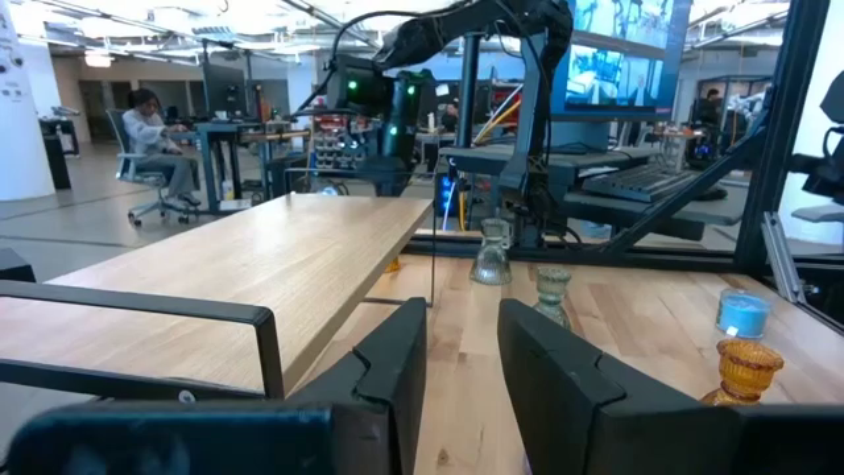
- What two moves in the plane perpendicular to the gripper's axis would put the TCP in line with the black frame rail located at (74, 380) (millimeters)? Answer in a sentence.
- To line the gripper up with the black frame rail located at (74, 380) in its own frame, it should move 160 mm to the left and 62 mm down.
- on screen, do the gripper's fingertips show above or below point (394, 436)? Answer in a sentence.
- In the image, the gripper's fingertips are above point (394, 436).
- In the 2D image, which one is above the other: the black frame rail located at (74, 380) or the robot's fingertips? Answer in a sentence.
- In the 2D image, the robot's fingertips are above the black frame rail located at (74, 380).
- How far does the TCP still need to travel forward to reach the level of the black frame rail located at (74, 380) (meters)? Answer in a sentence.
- Counting only the direction the gripper points, the black frame rail located at (74, 380) is ahead of the jaw tips by 0.052 m.
